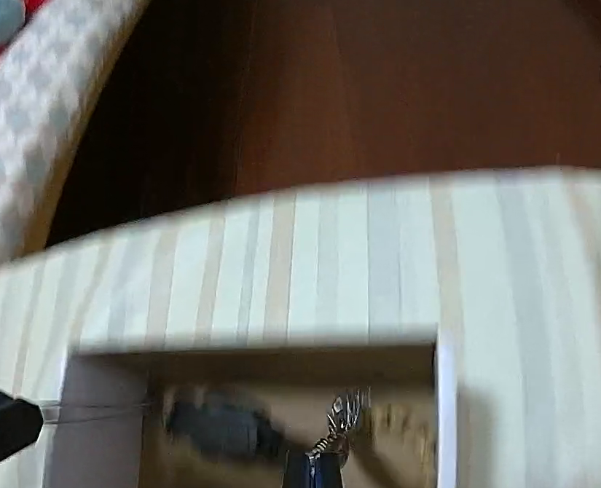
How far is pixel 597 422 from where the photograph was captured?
168mm

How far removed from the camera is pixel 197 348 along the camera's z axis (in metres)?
0.179

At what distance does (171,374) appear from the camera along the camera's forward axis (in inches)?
8.66

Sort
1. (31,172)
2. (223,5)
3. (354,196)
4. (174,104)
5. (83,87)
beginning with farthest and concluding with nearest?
(223,5)
(174,104)
(83,87)
(31,172)
(354,196)

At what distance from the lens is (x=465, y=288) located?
0.224 meters

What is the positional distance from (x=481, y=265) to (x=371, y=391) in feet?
0.294

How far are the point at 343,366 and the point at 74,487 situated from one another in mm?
145

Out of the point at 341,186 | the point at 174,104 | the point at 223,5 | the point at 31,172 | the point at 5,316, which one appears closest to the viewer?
the point at 5,316

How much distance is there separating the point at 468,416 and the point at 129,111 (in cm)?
130.2

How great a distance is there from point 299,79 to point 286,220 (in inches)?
34.41

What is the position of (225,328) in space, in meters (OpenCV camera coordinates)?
(-0.044, 0.048, 0.256)

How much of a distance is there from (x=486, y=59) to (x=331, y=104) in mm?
384

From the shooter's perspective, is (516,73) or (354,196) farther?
(516,73)

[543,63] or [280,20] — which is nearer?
[543,63]

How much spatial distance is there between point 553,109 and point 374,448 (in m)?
0.882

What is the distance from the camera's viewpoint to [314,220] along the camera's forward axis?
27.4 cm

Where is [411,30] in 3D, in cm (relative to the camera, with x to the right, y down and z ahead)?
(27.4, -57.0, 105.7)

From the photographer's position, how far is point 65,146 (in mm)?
545

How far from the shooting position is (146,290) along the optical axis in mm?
288

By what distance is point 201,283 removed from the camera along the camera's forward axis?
0.277 m

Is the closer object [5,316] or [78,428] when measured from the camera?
[78,428]

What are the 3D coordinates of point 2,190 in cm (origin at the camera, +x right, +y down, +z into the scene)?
(-35.2, -8.5, 45.4)

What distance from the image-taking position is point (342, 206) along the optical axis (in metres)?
0.273
